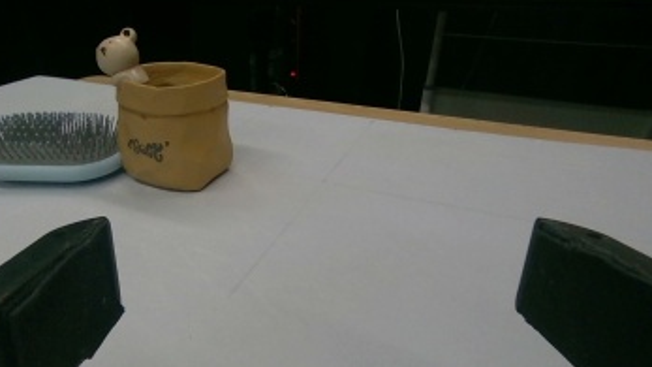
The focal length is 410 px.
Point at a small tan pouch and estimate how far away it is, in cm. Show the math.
Pixel: (173, 138)
Opposite edges: (118, 129), (225, 125)
Apparent span = sqrt((225 - 118)^2 + (129 - 125)^2) = 107 px
True span ≈ 7.6 cm
Distance = focal length * true span / apparent span = 410 * 7.6 / 107 = 29.1 cm
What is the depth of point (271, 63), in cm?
195.3
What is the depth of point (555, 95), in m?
1.496
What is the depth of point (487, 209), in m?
0.271
